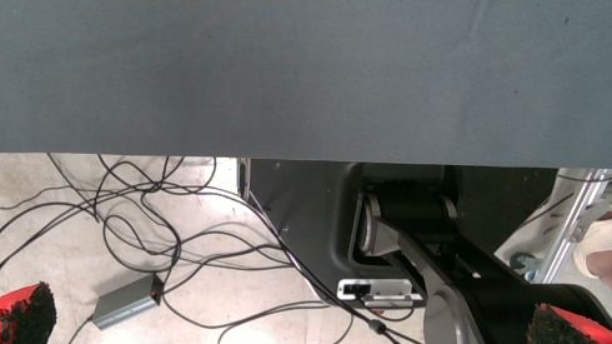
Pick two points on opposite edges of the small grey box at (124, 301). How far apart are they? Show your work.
True size ~ 21.8 cm
Endpoints: (93, 316), (162, 285)
Apparent size = sqrt((162 - 93)**2 + (316 - 285)**2) = 76 px
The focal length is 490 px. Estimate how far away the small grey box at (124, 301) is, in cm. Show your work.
Depth = focal length * true size / apparent size = 490 * 21.8 / 76 = 140.6 cm
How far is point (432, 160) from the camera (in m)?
0.268
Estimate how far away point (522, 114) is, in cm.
25.5
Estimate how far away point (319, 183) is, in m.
0.944
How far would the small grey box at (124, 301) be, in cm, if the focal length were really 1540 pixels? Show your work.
Depth = focal length * true size / apparent size = 1540 * 21.8 / 76 = 441.7 cm
